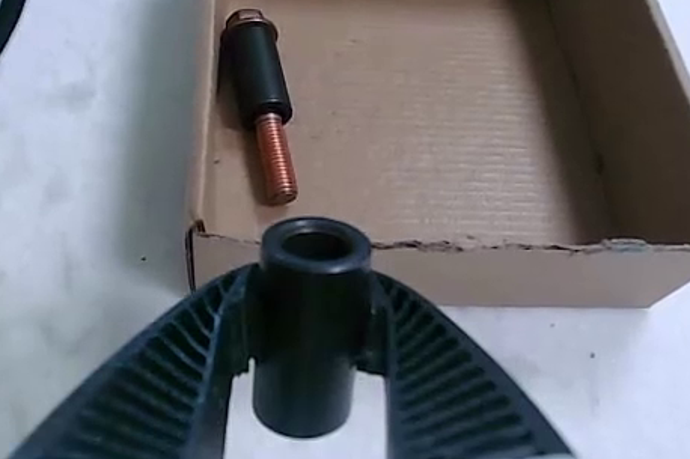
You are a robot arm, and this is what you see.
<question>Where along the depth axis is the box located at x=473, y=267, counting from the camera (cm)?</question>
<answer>19.6</answer>
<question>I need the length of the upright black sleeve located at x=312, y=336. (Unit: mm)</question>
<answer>44</answer>
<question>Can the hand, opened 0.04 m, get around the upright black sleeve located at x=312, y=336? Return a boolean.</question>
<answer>true</answer>
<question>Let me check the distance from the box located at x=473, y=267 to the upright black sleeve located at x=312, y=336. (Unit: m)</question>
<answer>0.083</answer>
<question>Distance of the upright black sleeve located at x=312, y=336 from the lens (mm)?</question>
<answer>125</answer>
